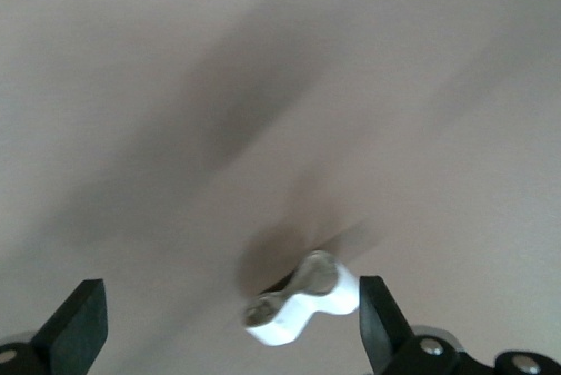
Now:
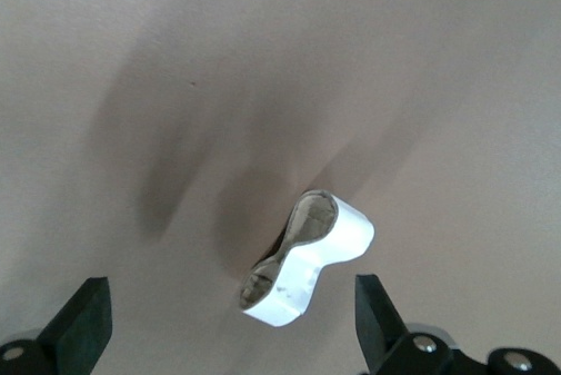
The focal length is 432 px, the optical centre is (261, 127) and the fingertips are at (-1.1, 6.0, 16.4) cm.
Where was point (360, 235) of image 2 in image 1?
[351, 297]
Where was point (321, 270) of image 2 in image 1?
[314, 313]
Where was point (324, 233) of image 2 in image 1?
[322, 292]
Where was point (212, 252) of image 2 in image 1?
[232, 274]
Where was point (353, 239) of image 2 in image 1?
[346, 300]
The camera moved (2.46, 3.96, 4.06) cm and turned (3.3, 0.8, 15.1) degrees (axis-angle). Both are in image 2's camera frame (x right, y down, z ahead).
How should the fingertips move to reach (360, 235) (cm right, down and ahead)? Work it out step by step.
Same point in image 1: (351, 297)
Lens distortion: small
Corrected for the turn = (351, 297) rotated by (-3.3, -0.8, -15.1) degrees = (392, 296)
Parallax in y = 296 - 235 = 61 px
Pixels from centre = 296 - 127 = 169 px
Depth = (focal length · move down - pixels from centre · move ahead) / parallax = (432 · 3.96 - 169 · 4.06) / 61 = (1710.72 - 686.14) / 61 = 1024.58 / 61 = 16.8 cm
Right of the camera = (x - centre x) · depth / focal length = (360 - 261) · 16.8 / 432 = 3.9 cm
Down from the camera = (y - centre y) · depth / focal length = (235 - 127) · 16.8 / 432 = 4.2 cm
Offset = (right, down, depth) - fingertips = (3.9, 4.2, 16.8) - (-1.1, 6.0, 16.4) = (5.0, -1.8, 0.4) cm
Is that point where the fingertips would close? maybe
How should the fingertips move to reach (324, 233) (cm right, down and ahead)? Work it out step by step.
Same point in image 1: (322, 292)
Lens distortion: small
Corrected for the turn = (322, 292) rotated by (-3.3, -0.8, -15.1) degrees = (362, 299)
Parallax in y = 299 - 233 = 66 px
Pixels from centre = 299 - 127 = 172 px
Depth = (focal length · move down - pixels from centre · move ahead) / parallax = (432 · 3.96 - 172 · 4.06) / 66 = (1710.72 - 698.32) / 66 = 1012.4 / 66 = 15.3 cm
Right of the camera = (x - centre x) · depth / focal length = (324 - 261) · 15.3 / 432 = 2.2 cm
Down from the camera = (y - centre y) · depth / focal length = (233 - 127) · 15.3 / 432 = 3.8 cm
Offset = (right, down, depth) - fingertips = (2.2, 3.8, 15.3) - (-1.1, 6.0, 16.4) = (3.3, -2.2, -1.1) cm
Is that point where the fingertips would close? no
